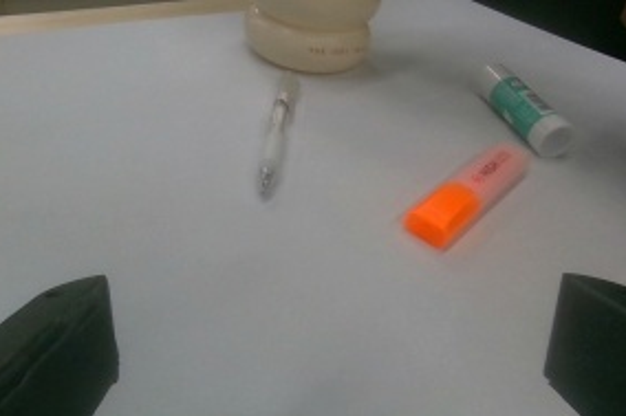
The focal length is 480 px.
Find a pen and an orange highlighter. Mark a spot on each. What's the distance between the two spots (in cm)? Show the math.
Pen: at (285, 97), depth ≈ 33.0 cm
Orange highlighter: at (470, 192), depth ≈ 25.4 cm
Offset across the image ≈ 12.5 cm
Depth offset = 33.0 - 25.4 = 7.6 cm
Straight-line distance = √(offset across the image² + depth offset²) = √(12.5² + 7.6²) = 14.6 cm
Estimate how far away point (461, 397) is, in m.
0.177
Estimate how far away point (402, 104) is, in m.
0.352
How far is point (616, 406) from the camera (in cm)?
7.5
